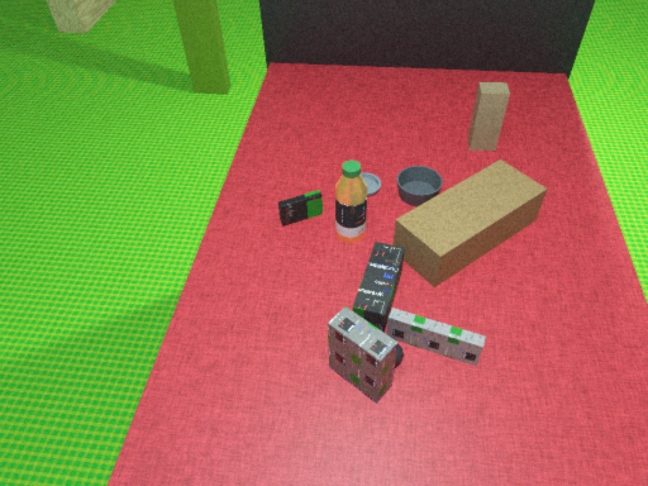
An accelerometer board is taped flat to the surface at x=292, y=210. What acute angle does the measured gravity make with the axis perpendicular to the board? 89°.
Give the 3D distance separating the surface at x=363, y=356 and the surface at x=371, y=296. 13.2 cm.
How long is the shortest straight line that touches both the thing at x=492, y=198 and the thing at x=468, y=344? 10.0 cm.
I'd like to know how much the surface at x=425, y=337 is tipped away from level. 90°.
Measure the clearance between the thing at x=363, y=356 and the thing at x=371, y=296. 4.0 cm.
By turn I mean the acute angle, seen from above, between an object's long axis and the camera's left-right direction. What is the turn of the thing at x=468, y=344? 22°.
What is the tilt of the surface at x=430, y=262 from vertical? 0°.
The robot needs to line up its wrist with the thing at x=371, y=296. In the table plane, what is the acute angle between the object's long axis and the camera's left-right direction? 72°.
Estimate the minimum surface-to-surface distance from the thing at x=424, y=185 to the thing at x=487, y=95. 13.8 cm.
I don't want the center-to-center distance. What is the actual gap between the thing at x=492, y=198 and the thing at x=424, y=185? 4.0 cm.
